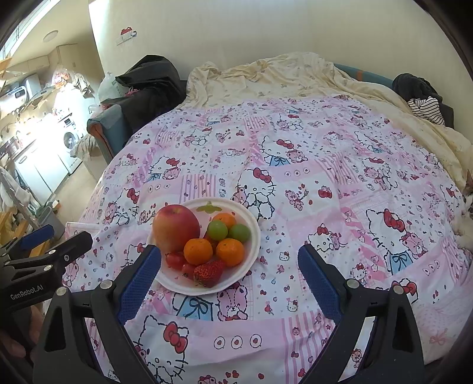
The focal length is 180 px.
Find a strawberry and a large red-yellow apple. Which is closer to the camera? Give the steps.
Strawberry: pixel (207, 273), depth ~ 22.8 cm
Large red-yellow apple: pixel (174, 223), depth ~ 27.1 cm
Depths: 22.8 < 27.1
Closer: strawberry
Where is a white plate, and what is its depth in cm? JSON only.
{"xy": [171, 279], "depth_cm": 25.3}
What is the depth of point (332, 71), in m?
0.947
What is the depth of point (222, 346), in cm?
16.6
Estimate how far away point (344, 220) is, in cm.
27.4
